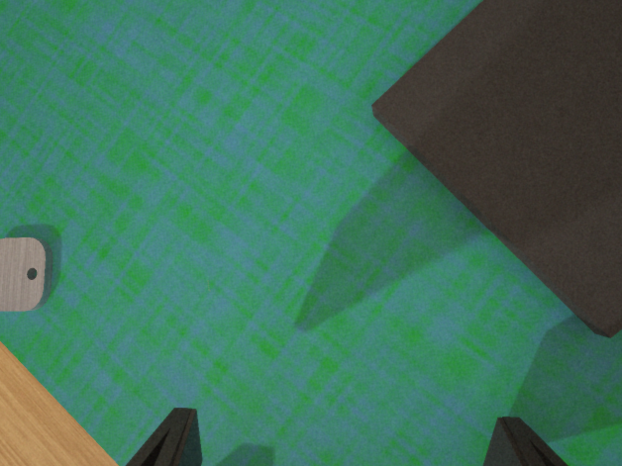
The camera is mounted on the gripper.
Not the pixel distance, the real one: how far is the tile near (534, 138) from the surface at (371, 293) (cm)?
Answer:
5.7 cm
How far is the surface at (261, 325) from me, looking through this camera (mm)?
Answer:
119 mm
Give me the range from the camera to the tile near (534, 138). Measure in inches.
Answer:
4.0 in
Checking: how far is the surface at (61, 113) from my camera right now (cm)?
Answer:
14.3 cm
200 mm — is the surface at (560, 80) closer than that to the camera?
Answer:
yes
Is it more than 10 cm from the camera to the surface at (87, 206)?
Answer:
yes
